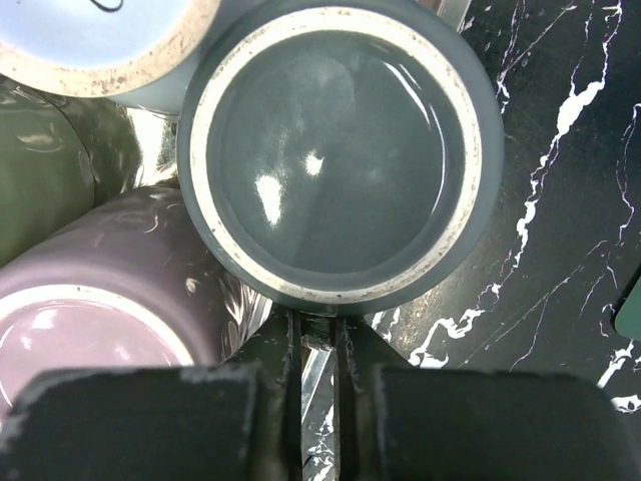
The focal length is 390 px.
Input: I'd like the distance from the camera to the spot at pixel [426, 97]. Roughly is fine.
Output: The distance between the lens and the spot at pixel [426, 97] is 89 millimetres.
Input: Say how far the spot at pixel [186, 291] is from the spot at pixel [162, 124]. Roughly is fine.
Output: The actual distance between the spot at pixel [186, 291] and the spot at pixel [162, 124] is close to 94 millimetres.
Input: What is the Euclidean distance between the spot at pixel [101, 114] and the spot at pixel [606, 236]? Roughly is fine.
Output: The vector from the spot at pixel [101, 114] to the spot at pixel [606, 236] has a length of 260 millimetres.
Input: the depth at the spot at pixel [186, 291]? Roughly is fine.
Output: Seen from the camera, the spot at pixel [186, 291] lies at a depth of 119 millimetres.
Input: Please determine how far apart the spot at pixel [245, 59] and the spot at pixel [463, 136] are. Roughly is fine.
Output: From the spot at pixel [245, 59] to the spot at pixel [463, 136] it is 53 millimetres.
Input: Find out if the spot at pixel [101, 114] is farther than 75 millimetres from the camera
Return a boolean.
Output: true
Input: Find the depth of the spot at pixel [245, 59]. Roughly is fine.
Output: In camera coordinates, the spot at pixel [245, 59] has a depth of 89 millimetres.
